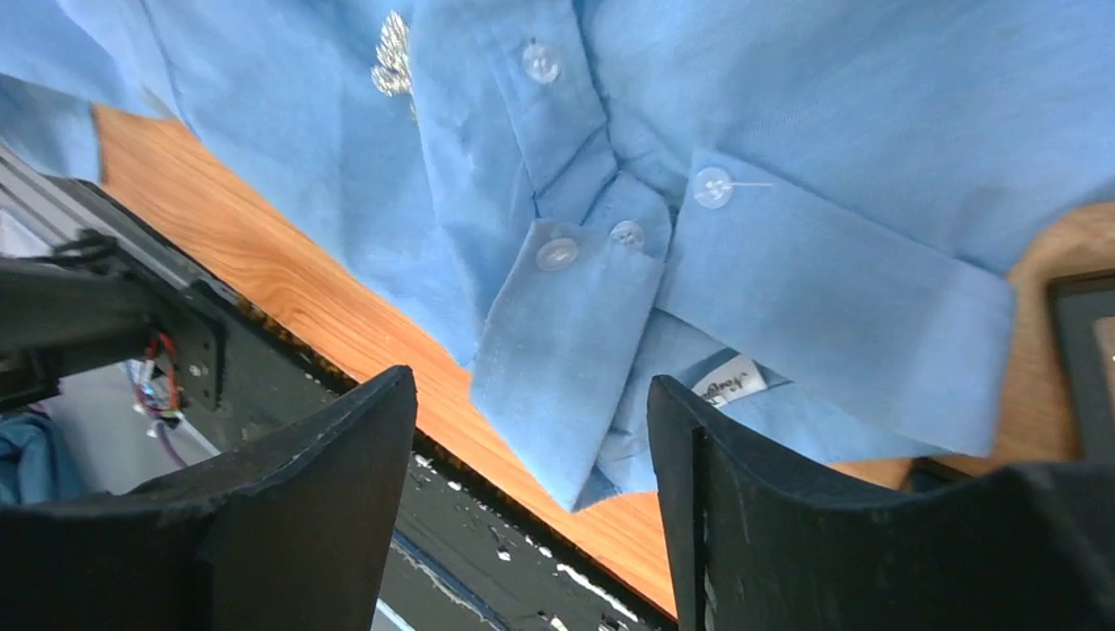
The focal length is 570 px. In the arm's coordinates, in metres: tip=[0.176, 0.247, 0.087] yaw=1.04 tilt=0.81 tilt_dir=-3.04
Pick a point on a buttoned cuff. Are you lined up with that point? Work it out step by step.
Buttoned cuff: at (566, 356)
Where the gripper would land, going straight down: (583, 350)
Gap right in the picture ≈ -0.004 m
Gap up in the picture ≈ -0.003 m
Picture right, in the arm's axes = (cos(yaw), sin(yaw)) = (cos(1.04), sin(1.04)) = (0.506, 0.862)
Picture up, in the arm's axes = (-sin(yaw), cos(yaw)) = (-0.862, 0.506)
Move = gap right × picture right + gap up × picture up = -0.004 × (0.506, 0.862) + (-0.003) × (-0.862, 0.506) = (0.001, -0.005) m
Target = tip + move = (0.176, 0.247) + (0.001, -0.005) = (0.177, 0.242) m
Length of the move = √(0.001² + (-0.005)²) = 0.005 m
Lined up (within 0.02 m)? 0.005 < 0.02, so yes
